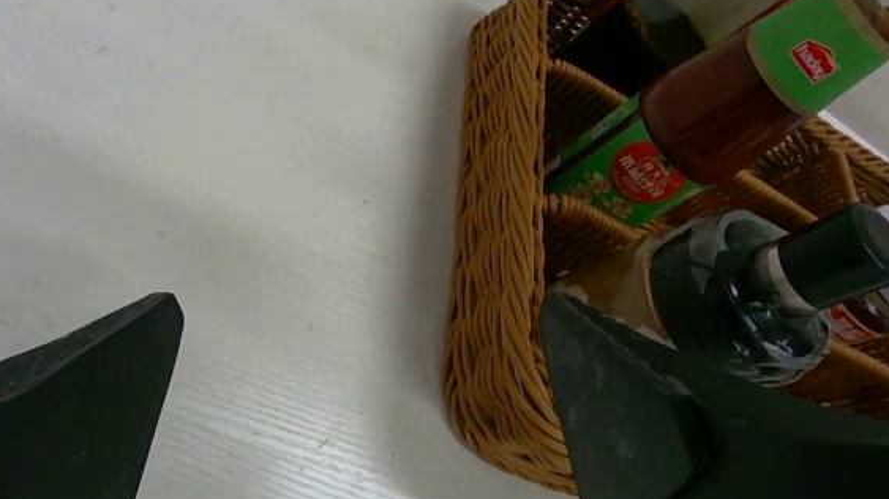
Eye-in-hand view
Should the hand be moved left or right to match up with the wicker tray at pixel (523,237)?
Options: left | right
right
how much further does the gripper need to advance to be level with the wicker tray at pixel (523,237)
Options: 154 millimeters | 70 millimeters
70 millimeters
